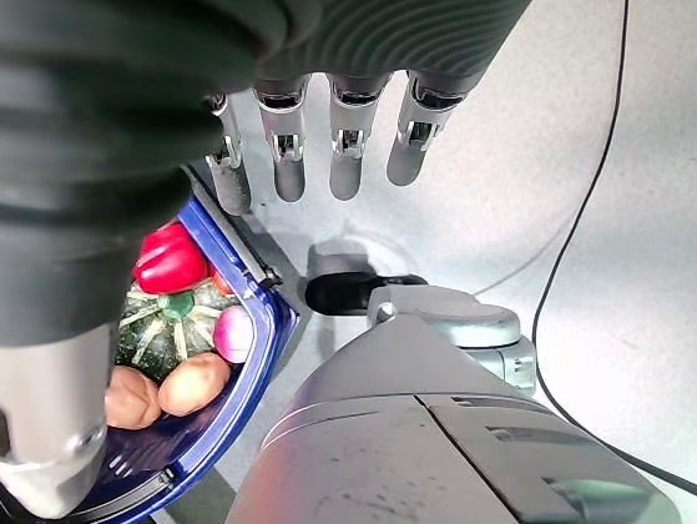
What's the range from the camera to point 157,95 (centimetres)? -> That's 4.5 centimetres.
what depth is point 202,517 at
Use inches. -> Maybe 25.9 inches.
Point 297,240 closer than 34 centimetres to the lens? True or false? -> false
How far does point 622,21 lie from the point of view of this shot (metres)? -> That's 0.630 metres.
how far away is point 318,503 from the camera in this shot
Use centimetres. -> Approximately 7.7 centimetres.
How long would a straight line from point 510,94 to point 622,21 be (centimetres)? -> roughly 17.9 centimetres
